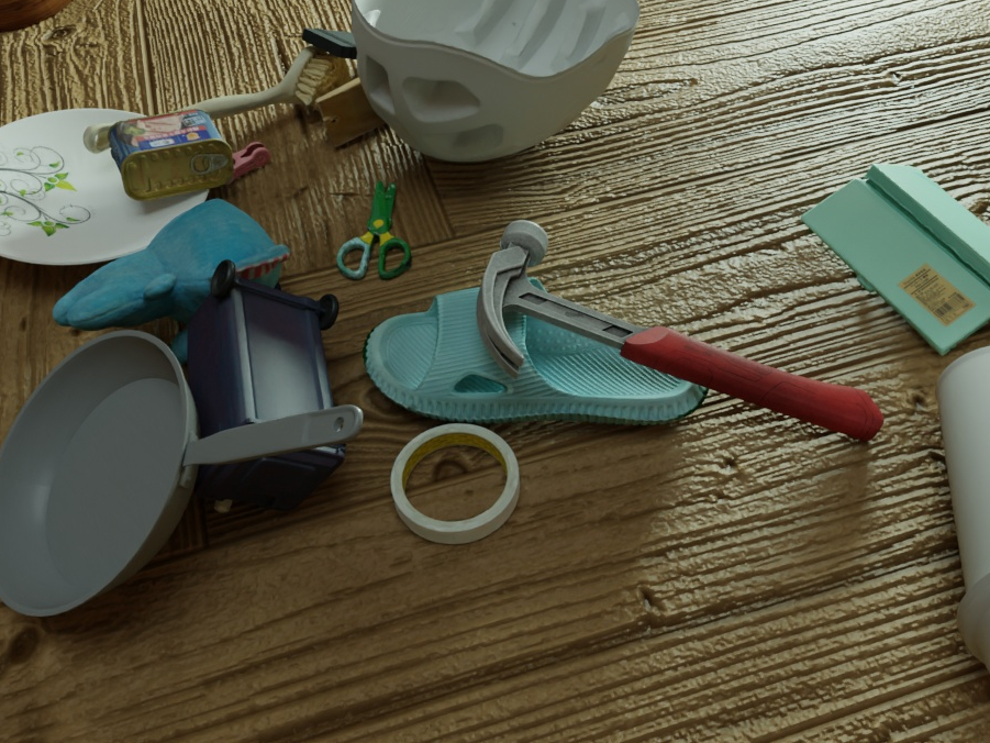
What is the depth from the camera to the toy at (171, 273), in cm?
81.4
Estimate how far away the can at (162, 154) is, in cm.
93.2
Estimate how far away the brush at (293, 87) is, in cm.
99.8
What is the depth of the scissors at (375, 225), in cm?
92.5
